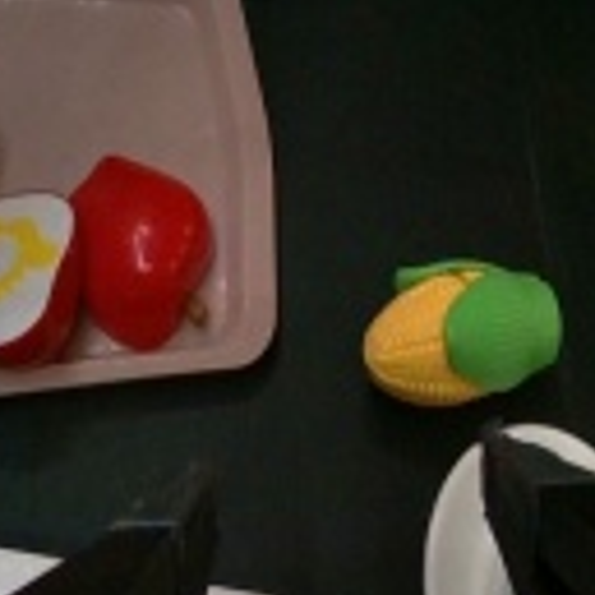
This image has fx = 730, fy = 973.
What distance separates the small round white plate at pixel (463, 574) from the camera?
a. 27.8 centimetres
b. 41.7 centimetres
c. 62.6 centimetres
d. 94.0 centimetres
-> a
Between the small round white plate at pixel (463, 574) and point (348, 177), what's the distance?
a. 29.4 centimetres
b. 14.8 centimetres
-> b
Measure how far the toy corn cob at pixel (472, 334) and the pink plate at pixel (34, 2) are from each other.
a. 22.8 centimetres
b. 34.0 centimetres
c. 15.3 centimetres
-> a
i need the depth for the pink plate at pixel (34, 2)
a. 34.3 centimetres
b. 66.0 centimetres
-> a
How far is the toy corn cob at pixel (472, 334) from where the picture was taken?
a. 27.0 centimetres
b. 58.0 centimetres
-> a
